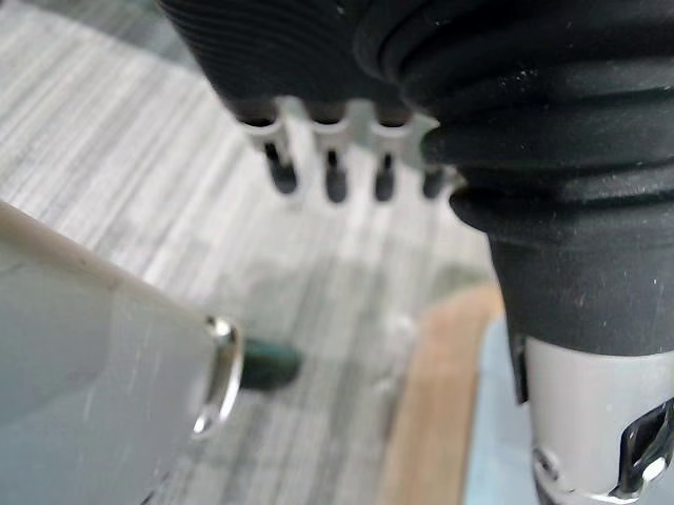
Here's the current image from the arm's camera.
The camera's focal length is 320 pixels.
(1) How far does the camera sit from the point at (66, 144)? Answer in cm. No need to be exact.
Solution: 45
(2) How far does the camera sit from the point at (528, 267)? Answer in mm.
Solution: 65
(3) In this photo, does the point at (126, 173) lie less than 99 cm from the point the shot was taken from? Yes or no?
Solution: Yes.
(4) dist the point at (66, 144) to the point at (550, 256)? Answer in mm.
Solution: 613
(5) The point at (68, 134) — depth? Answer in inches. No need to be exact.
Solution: 18
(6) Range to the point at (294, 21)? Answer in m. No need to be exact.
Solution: 0.06
